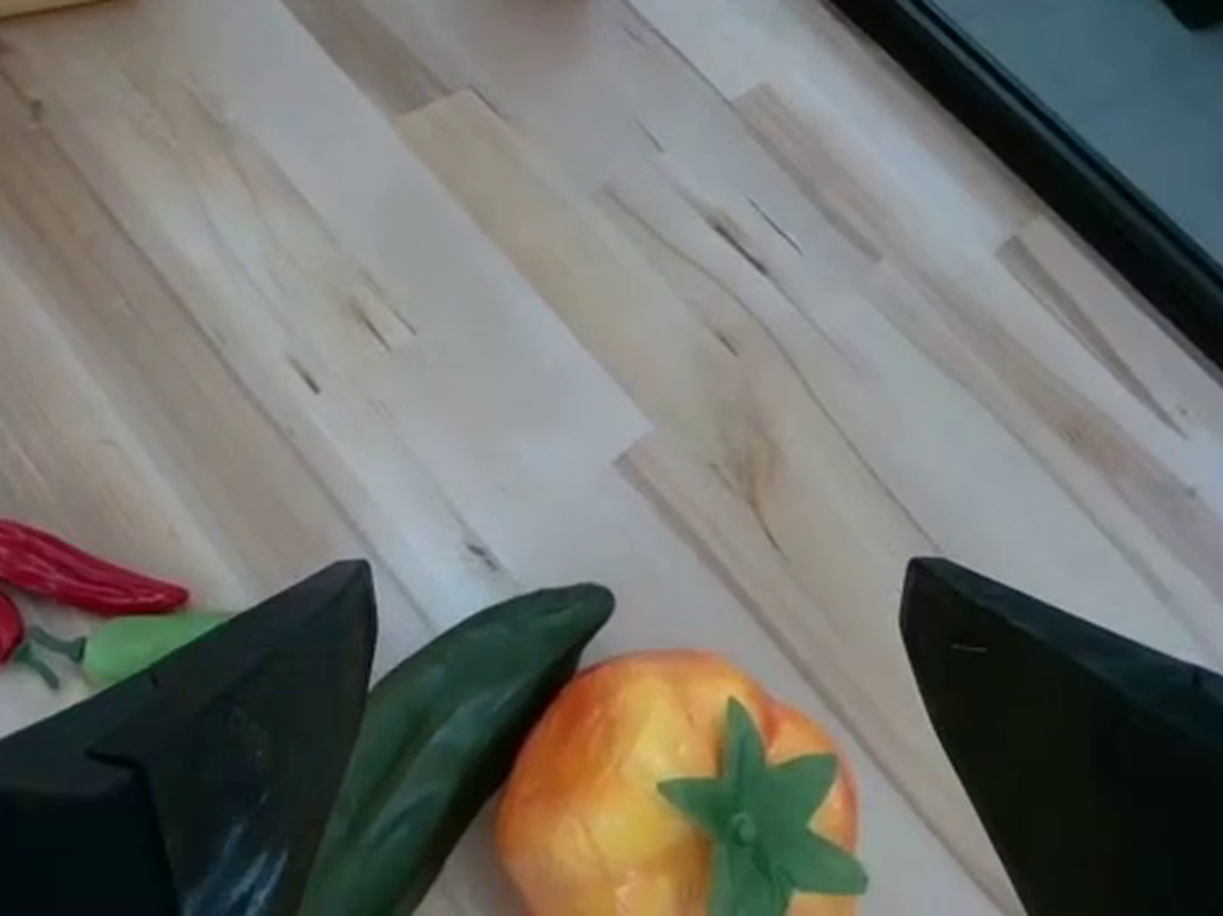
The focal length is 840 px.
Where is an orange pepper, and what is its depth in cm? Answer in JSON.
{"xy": [607, 852], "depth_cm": 16.6}
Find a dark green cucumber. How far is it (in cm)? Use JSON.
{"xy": [452, 710], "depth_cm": 20.2}
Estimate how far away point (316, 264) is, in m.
0.274
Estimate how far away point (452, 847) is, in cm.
21.4
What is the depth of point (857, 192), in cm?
34.5
